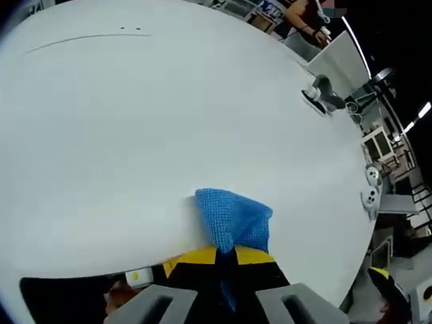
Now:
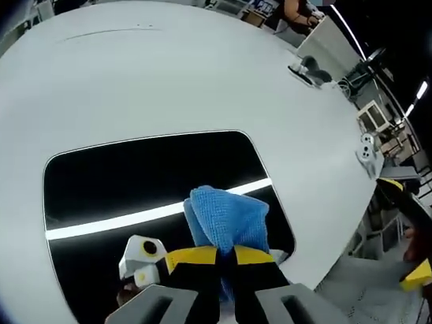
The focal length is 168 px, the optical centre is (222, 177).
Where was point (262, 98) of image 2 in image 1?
[275, 157]
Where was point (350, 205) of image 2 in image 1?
[347, 269]
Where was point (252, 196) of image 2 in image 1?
hidden
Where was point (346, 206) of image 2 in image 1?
[343, 272]
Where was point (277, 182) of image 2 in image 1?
hidden
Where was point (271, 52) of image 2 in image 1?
[283, 69]
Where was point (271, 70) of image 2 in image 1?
[285, 99]
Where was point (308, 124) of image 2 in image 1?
[322, 180]
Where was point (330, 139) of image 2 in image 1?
[340, 192]
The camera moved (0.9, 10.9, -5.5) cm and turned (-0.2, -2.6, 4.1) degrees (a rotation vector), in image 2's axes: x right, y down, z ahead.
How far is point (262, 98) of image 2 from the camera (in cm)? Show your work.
Same point in image 1: (275, 157)
Lens distortion: too large to triangulate
Depth by eye ≈ 27.5 cm
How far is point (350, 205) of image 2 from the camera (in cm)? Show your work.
Same point in image 1: (347, 269)
Lens distortion: too large to triangulate
Depth by eye ≈ 27.4 cm
